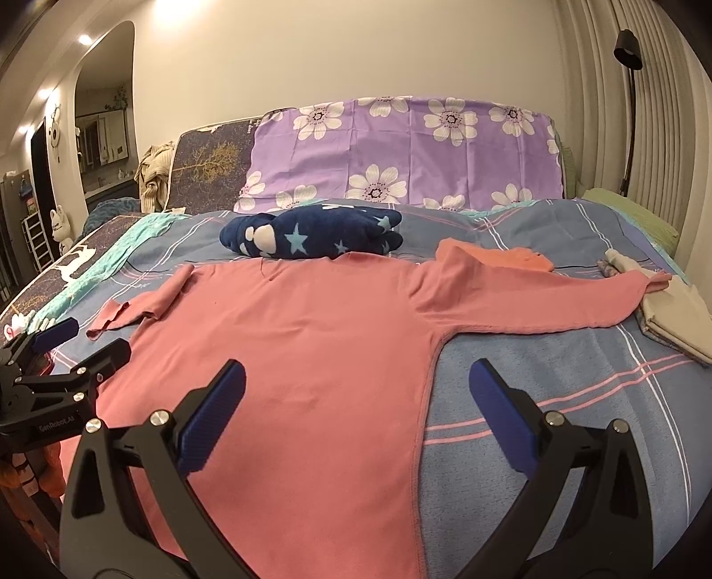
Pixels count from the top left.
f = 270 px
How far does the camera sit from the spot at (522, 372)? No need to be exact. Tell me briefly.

22 cm.

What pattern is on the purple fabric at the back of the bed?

Large white flowers

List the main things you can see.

Bed, pink top, folded fabrics, floor lamp, curtain, gripper jaws

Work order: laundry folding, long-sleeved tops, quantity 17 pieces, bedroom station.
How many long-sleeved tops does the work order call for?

The work order calls for 17 pieces.

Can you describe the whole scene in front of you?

I'm looking at a bed with a striped cover, where a long-sleeved top is laid out, with folded or bundled fabric items around it. Behind it is a pale wall, with a curtain and a black lamp on the right and an arched opening on the left. Dark gripper jaws with blue pads reach in from the bottom of the view.

